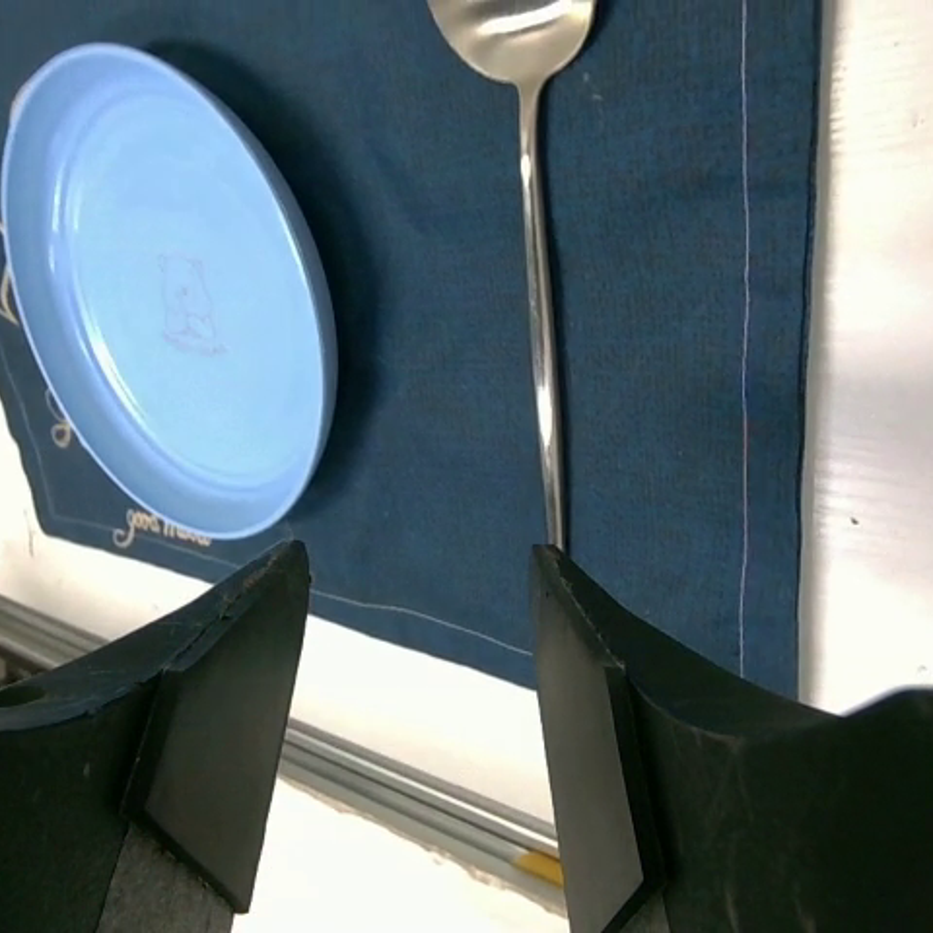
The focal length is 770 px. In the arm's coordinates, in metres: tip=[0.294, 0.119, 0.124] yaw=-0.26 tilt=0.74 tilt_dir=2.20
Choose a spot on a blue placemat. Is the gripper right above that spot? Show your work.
Blue placemat: pixel (681, 121)
Where the gripper would land: (637, 403)
Gap right in the picture ~ 0.004 m
Gap up in the picture ~ 0.078 m
Picture right, in the arm's axes = (cos(yaw), sin(yaw)) = (cos(-0.26), sin(-0.26)) = (0.966, -0.257)
Picture up, in the arm's axes = (-sin(yaw), cos(yaw)) = (0.257, 0.966)
Move = gap right * picture right + gap up * picture up = 0.004 * (0.966, -0.257) + 0.078 * (0.257, 0.966) = (0.024, 0.074) m
New position = tip + move = (0.294, 0.119) + (0.024, 0.074) = (0.318, 0.193) m
Length of the move = sqrt(0.024**2 + 0.074**2) = 0.078 m
Lined up (within 0.02 m)? 0.078 >= 0.02, so no
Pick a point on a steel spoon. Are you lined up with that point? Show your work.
Steel spoon: pixel (516, 39)
Where the gripper would land: (637, 403)
Gap right in the picture ~ -0.042 m
Gap up in the picture ~ 0.097 m
Picture right, in the arm's axes = (cos(yaw), sin(yaw)) = (cos(-0.26), sin(-0.26)) = (0.966, -0.257)
Picture up, in the arm's axes = (-sin(yaw), cos(yaw)) = (0.257, 0.966)
Move = gap right * picture right + gap up * picture up = -0.042 * (0.966, -0.257) + 0.097 * (0.257, 0.966) = (-0.016, 0.104) m
New position = tip + move = (0.294, 0.119) + (-0.016, 0.104) = (0.278, 0.223) m
Length of the move = sqrt((-0.016)**2 + 0.104**2) = 0.105 m
Lined up (within 0.02 m)? 0.105 >= 0.02, so no
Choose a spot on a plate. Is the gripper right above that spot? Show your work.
Plate: pixel (170, 286)
Where the gripper would land: (637, 403)
Gap right in the picture ~ -0.213 m
Gap up in the picture ~ 0.011 m
Picture right, in the arm's axes = (cos(yaw), sin(yaw)) = (cos(-0.26), sin(-0.26)) = (0.966, -0.257)
Picture up, in the arm's axes = (-sin(yaw), cos(yaw)) = (0.257, 0.966)
Move = gap right * picture right + gap up * picture up = -0.213 * (0.966, -0.257) + 0.011 * (0.257, 0.966) = (-0.203, 0.065) m
New position = tip + move = (0.294, 0.119) + (-0.203, 0.065) = (0.091, 0.184) m
Length of the move = sqrt((-0.203)**2 + 0.065**2) = 0.213 m
Lined up (within 0.02 m)? 0.213 >= 0.02, so no
